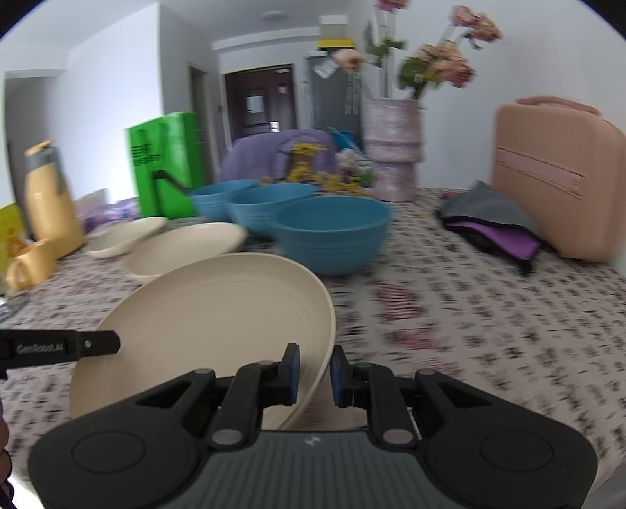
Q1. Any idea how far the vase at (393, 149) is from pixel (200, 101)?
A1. Just about 4.02 m.

